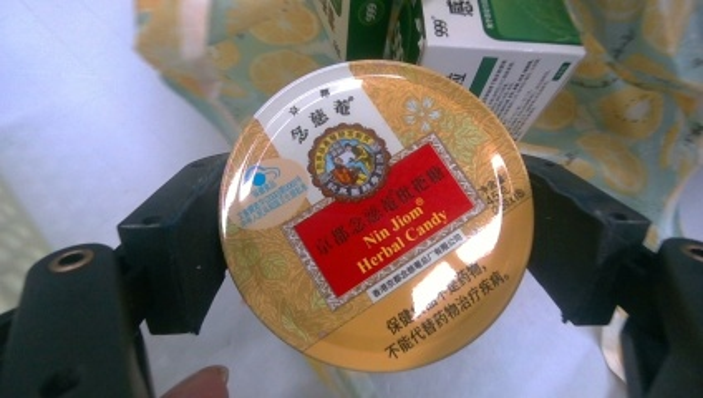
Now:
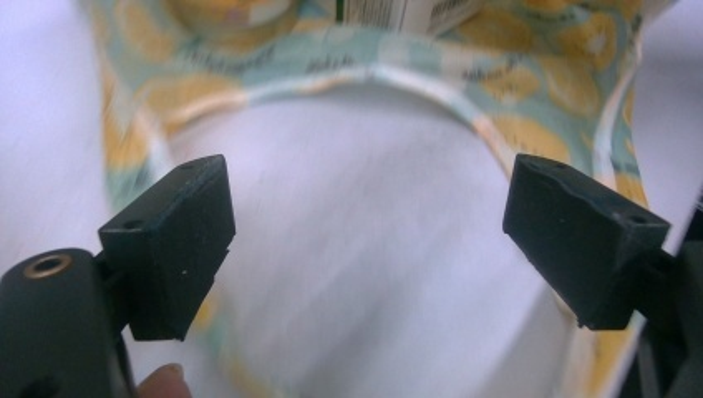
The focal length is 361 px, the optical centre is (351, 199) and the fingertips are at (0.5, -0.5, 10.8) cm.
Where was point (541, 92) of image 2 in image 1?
[596, 177]
